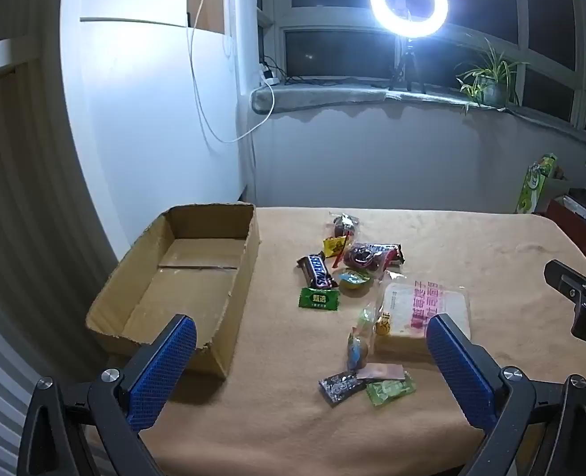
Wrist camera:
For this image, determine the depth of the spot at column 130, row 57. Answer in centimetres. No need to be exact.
28 cm, roughly.
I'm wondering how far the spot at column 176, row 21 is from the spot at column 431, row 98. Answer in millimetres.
Straight line: 750 mm.
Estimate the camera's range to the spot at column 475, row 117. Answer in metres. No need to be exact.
Maybe 0.71 m.
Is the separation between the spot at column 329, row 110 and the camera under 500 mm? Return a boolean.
false
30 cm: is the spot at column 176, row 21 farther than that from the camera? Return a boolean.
true
